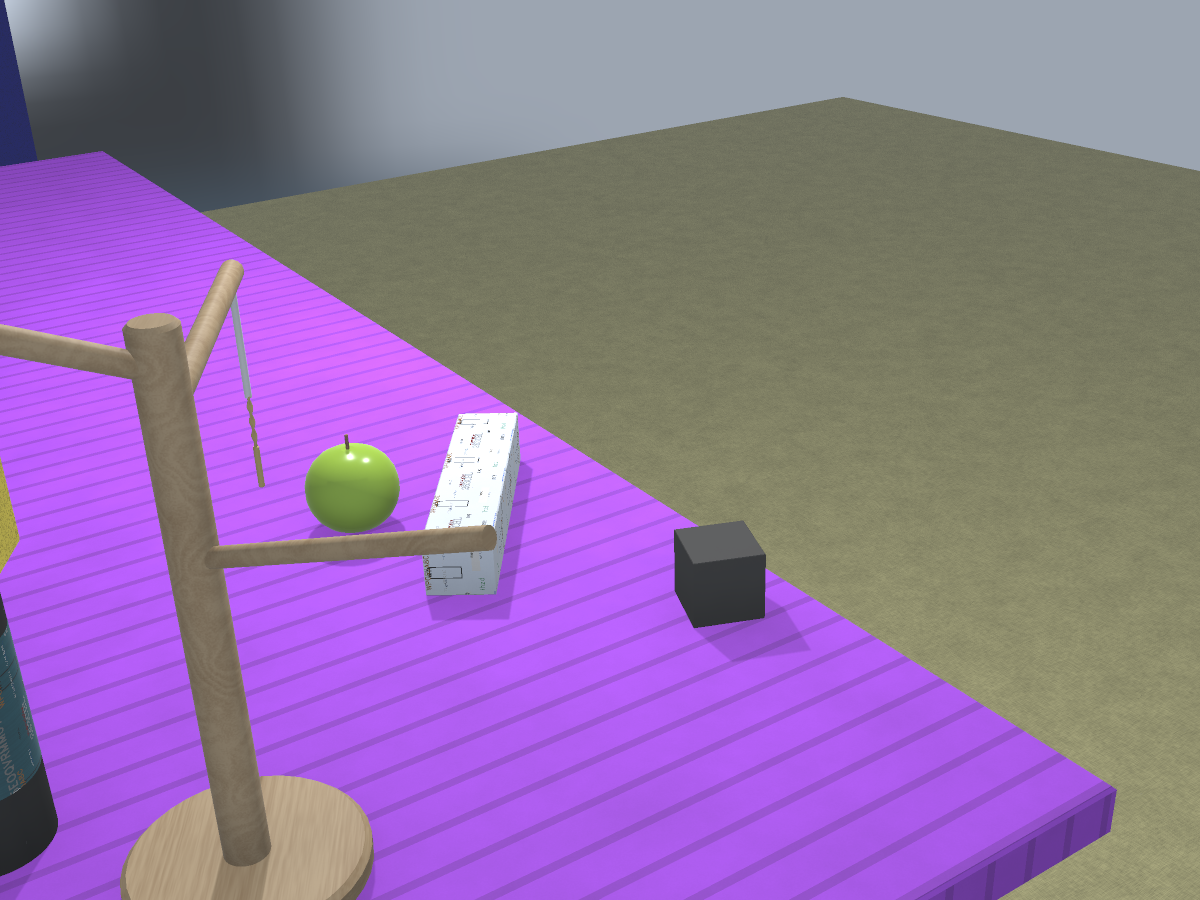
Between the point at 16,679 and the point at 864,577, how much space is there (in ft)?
7.053

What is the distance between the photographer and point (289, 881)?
61.1 centimetres

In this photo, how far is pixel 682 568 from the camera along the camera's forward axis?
822 mm

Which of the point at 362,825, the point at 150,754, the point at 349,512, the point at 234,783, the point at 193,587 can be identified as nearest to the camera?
the point at 193,587

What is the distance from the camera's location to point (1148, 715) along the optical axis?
7.252 feet

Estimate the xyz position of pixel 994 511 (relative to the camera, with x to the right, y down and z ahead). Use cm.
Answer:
(81.8, 12.7, 285.2)

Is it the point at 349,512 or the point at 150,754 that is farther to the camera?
the point at 349,512

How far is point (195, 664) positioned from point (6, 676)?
0.108 m

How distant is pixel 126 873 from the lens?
619 mm

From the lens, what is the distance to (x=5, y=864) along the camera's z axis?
639 millimetres

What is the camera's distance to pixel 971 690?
228.8 centimetres

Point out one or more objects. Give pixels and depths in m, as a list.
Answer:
- block [719, 573]: 0.799 m
- box [474, 501]: 0.884 m

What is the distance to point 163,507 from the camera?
1.785 feet

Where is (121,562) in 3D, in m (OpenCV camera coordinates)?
(-0.316, 0.074, 0.907)

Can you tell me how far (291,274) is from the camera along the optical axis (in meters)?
1.464

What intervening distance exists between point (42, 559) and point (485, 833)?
1.388ft

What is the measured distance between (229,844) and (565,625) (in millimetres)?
260

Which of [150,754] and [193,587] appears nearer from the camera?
[193,587]
